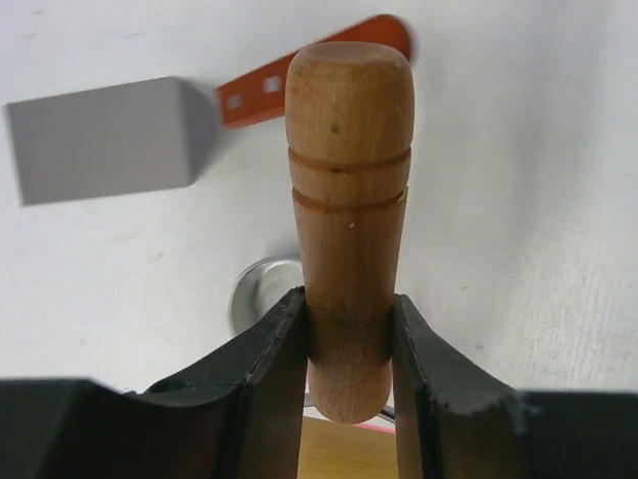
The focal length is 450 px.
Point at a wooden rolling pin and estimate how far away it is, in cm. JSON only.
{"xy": [348, 117], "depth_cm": 8.9}
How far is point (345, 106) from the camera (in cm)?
8.8
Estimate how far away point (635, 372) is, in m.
0.260
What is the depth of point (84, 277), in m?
0.313
